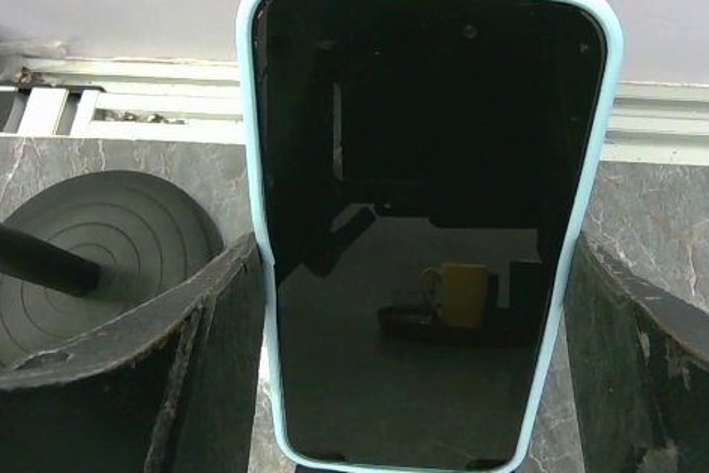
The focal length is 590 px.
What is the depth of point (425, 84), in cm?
11.6
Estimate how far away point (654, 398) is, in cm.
8.9
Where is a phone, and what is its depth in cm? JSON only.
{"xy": [427, 102], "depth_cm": 11.8}
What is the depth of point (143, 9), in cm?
33.1
